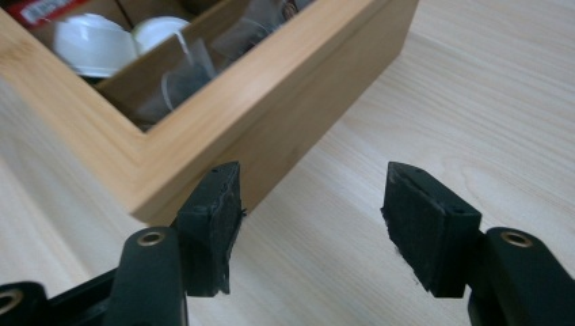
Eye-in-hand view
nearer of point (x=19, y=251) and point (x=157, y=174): point (x=157, y=174)
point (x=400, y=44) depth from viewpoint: 24cm
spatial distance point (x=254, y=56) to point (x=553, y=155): 21cm
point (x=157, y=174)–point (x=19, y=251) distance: 15cm
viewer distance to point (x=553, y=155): 20cm
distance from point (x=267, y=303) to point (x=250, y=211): 5cm
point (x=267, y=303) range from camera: 16cm
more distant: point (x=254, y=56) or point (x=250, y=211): point (x=250, y=211)
